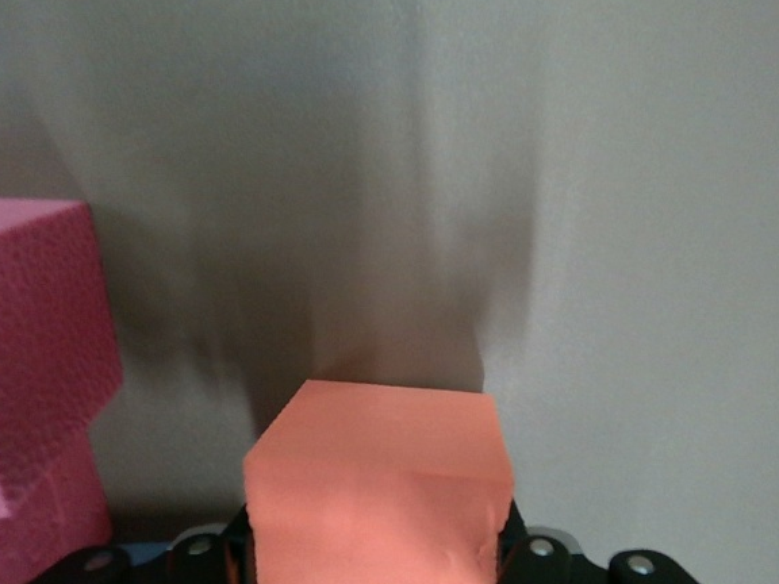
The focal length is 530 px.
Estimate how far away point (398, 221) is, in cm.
15.5
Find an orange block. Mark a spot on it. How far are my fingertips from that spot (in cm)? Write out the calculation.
Where the fingertips would meet: pixel (385, 516), depth ~ 16.4 cm
Orange block: pixel (376, 515), depth ~ 11.7 cm
Ahead = object depth - fingertip depth = 11.7 - 16.4 = -4.7 cm
Right of the fingertips ~ 0.1 cm
Down from the fingertips ~ -1.8 cm
Straight-line distance = sqrt(ahead**2 + right**2 + down**2) = sqrt((-4.7)**2 + 0.1**2 + (-1.8)**2) = 5.0 cm
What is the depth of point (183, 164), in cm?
14.4
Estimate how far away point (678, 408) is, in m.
0.19
